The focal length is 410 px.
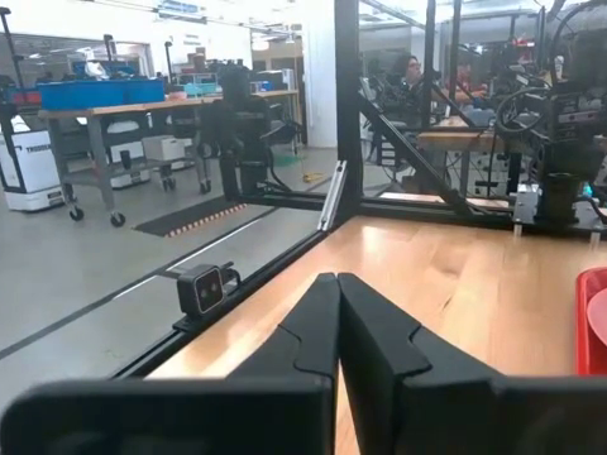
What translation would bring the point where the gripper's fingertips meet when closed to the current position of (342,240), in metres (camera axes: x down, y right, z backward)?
(0.004, 0.054, -0.581)

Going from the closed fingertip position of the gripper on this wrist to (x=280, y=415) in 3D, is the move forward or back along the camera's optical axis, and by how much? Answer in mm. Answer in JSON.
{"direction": "back", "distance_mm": 74}

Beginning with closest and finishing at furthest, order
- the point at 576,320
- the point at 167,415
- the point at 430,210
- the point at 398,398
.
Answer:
the point at 167,415, the point at 398,398, the point at 576,320, the point at 430,210

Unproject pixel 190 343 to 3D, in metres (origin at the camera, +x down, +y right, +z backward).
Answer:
(0.126, -0.123, -0.448)

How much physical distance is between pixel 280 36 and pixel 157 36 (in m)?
1.591

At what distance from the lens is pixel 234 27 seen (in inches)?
214.35

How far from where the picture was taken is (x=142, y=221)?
3.860 metres

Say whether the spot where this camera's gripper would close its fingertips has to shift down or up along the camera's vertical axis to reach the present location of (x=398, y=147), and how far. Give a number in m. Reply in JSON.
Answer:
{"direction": "up", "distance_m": 0.164}

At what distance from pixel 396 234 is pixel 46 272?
2975 mm

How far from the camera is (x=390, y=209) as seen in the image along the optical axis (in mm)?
784

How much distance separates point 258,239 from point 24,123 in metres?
2.805

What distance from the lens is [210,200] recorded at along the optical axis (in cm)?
437.9

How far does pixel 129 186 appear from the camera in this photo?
16.609ft

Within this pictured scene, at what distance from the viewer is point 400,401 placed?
0.197 ft

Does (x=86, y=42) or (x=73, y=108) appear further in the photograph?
(x=86, y=42)

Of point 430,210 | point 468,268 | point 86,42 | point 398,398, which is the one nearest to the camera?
point 398,398

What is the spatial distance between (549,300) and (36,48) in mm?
5879

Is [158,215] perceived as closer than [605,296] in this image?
No

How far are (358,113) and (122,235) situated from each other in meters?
3.236

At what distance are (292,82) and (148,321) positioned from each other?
3.944 metres

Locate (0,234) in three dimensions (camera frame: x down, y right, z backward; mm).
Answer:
(63, -2783, -3749)

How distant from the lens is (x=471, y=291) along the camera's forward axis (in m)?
0.503

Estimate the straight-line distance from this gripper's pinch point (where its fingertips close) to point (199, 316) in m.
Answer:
0.384

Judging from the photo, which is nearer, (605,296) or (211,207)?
(605,296)

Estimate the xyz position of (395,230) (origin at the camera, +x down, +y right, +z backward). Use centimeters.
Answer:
(0.5, 16.1, -72.2)

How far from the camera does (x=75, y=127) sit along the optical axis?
3.931m

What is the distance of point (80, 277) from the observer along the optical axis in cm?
277.4
